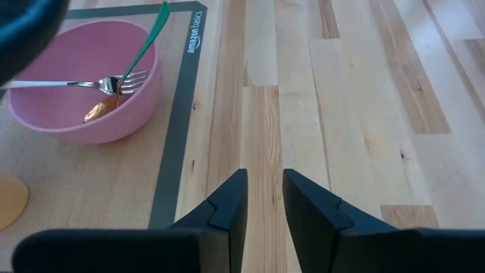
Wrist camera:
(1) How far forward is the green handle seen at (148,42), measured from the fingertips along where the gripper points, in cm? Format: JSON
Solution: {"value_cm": 17.9}
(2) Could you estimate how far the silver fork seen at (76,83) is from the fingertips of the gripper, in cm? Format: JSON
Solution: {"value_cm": 26.8}
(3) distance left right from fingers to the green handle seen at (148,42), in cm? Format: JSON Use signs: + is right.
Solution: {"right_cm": -11.2}
